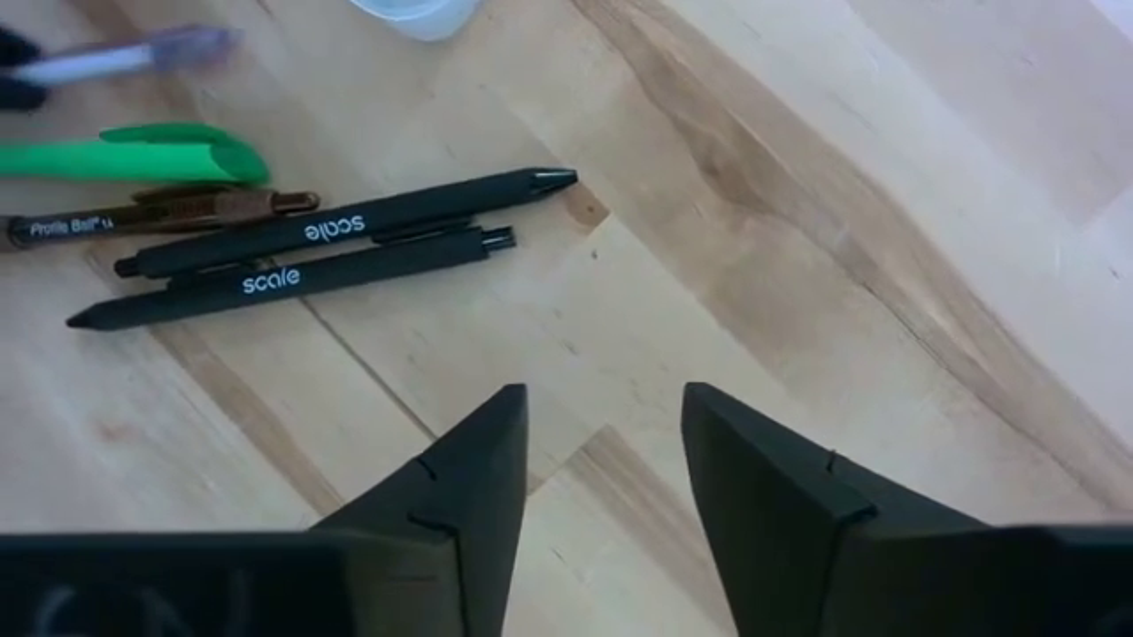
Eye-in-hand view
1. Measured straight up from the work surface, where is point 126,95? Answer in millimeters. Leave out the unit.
0
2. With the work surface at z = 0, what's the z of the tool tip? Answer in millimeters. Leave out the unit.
63
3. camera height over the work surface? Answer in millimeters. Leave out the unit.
172
